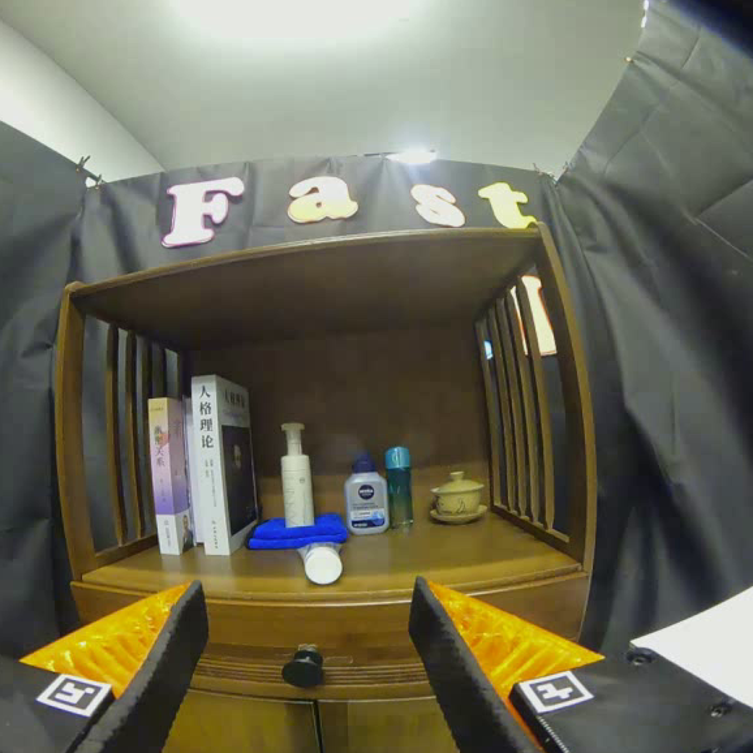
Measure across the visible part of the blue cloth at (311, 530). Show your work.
Real span: about 13.2 cm
Edge pixels: (250, 536), (346, 528)
Apparent span = sqrt((346 - 250)^2 + (536 - 528)^2) = 96 px
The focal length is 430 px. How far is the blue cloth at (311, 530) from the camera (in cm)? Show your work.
Distance from the camera = focal length * real span / apparent span = 430 * 13.2 / 96 = 59.1 cm
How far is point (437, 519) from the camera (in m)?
0.653
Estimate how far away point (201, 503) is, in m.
0.531
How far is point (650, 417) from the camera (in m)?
0.861
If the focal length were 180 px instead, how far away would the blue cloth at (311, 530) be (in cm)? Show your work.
Distance from the camera = focal length * real span / apparent span = 180 * 13.2 / 96 = 24.8 cm
